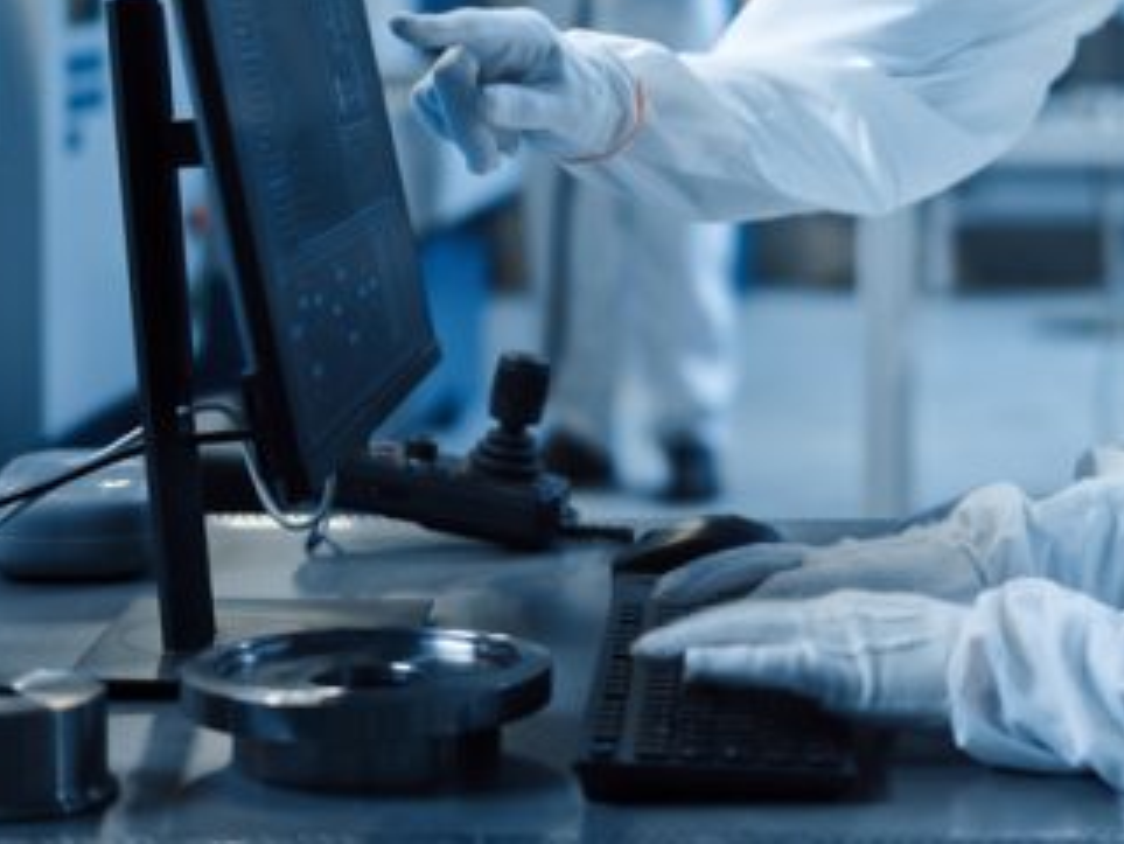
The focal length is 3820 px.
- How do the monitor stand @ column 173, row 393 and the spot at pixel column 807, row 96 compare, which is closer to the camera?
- The monitor stand @ column 173, row 393 is in front.
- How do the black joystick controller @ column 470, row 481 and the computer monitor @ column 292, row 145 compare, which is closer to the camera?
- The computer monitor is in front.
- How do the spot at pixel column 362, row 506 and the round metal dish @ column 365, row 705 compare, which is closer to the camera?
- The round metal dish @ column 365, row 705 is in front.
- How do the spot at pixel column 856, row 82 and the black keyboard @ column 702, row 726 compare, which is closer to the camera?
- The black keyboard @ column 702, row 726 is in front.
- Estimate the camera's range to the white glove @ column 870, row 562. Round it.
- That's 78 inches.
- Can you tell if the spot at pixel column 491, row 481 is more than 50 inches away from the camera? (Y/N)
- Y.
